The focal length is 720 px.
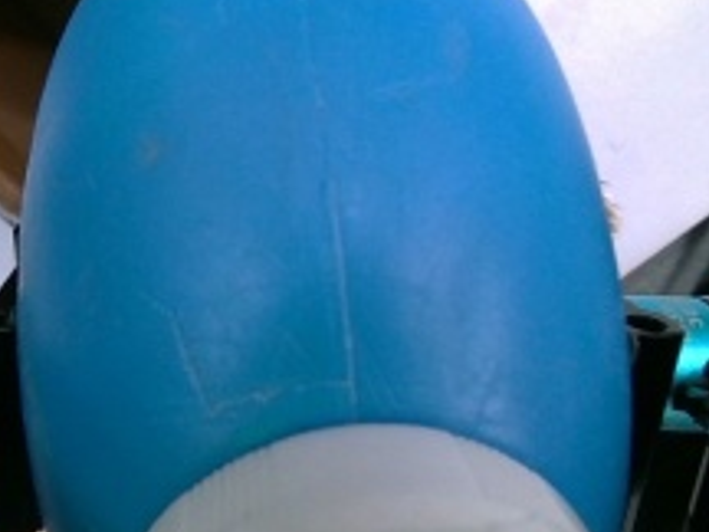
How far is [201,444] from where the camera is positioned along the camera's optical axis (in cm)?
6.3

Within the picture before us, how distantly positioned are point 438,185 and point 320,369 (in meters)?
0.02

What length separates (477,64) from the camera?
7.7cm

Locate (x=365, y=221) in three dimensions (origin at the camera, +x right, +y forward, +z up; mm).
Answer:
(1, 68, 4)

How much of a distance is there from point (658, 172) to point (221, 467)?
13.22 inches

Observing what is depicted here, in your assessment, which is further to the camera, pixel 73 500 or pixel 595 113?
pixel 595 113

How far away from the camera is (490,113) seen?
0.08 meters

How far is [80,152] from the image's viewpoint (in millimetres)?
71

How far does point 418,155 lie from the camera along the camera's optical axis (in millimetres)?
71

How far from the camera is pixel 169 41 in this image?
72 mm

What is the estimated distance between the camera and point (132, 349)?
0.213 ft

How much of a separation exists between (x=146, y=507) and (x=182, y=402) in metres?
0.01

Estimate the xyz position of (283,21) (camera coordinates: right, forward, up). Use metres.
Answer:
(-0.007, 0.073, 0.025)

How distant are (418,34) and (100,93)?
0.112ft

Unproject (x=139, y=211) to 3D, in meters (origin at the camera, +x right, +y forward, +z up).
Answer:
(-0.021, 0.067, 0.005)

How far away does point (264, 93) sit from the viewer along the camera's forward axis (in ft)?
0.23

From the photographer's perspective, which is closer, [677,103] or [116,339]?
[116,339]

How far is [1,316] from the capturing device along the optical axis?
8.3 cm

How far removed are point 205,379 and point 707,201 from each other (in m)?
0.35

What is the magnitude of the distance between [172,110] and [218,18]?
12 mm
